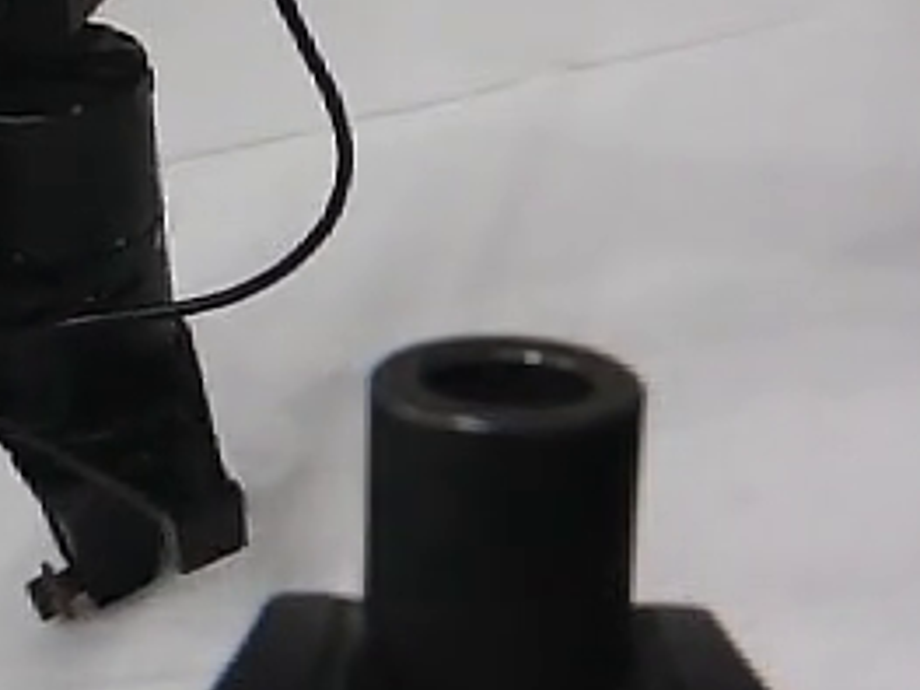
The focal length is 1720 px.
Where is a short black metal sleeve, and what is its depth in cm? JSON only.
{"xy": [505, 446], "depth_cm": 10.1}
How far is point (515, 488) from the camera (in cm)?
10.2
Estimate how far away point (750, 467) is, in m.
0.473
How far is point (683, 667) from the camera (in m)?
0.103
